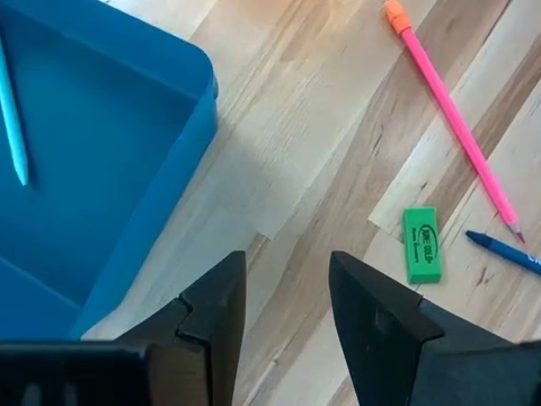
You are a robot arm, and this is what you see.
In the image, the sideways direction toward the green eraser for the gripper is right.
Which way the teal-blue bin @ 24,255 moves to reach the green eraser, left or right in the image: right.
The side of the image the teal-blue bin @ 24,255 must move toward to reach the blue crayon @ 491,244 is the right.
